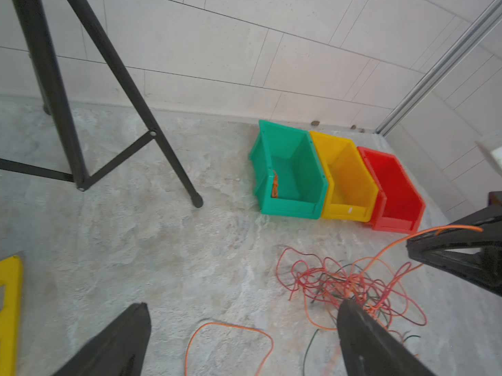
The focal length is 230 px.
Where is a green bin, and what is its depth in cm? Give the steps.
Position in the image: (282, 152)
Endpoints: (284, 215), (292, 128)
Apparent span = √((292 - 284)² + (215 - 128)²) = 87 px
Actual span ≈ 18.4 cm
Distance = focal length · actual span / apparent span = 230 · 18.4 / 87 = 48.6 cm
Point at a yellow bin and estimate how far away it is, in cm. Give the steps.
Position in the image: (353, 188)
Endpoints: (341, 138), (352, 220)
Apparent span = √((352 - 341)² + (220 - 138)²) = 83 px
Actual span ≈ 18.7 cm
Distance = focal length · actual span / apparent span = 230 · 18.7 / 83 = 51.8 cm
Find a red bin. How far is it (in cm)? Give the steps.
Position in the image: (399, 209)
Endpoints: (388, 153), (399, 232)
Apparent span = √((399 - 388)² + (232 - 153)²) = 80 px
Actual span ≈ 18.3 cm
Distance = focal length · actual span / apparent span = 230 · 18.3 / 80 = 52.6 cm
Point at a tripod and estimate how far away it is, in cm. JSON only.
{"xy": [79, 174], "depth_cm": 30.8}
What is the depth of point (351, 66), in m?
0.595
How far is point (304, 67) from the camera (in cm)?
56.0
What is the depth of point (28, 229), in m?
0.296
